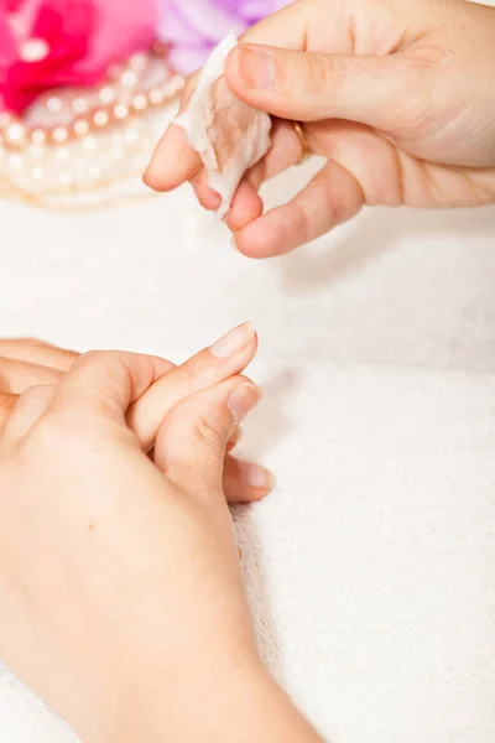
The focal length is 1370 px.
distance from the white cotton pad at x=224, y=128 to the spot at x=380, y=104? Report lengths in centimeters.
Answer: 5.1
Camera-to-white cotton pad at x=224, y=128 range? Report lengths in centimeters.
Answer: 44.4
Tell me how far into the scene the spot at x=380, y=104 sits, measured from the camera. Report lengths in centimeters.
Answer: 43.9
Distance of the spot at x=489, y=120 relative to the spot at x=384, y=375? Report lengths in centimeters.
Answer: 9.4
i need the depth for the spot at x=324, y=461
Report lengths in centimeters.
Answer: 41.9
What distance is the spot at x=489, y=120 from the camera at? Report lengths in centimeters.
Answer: 45.9
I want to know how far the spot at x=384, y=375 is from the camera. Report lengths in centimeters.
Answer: 45.0
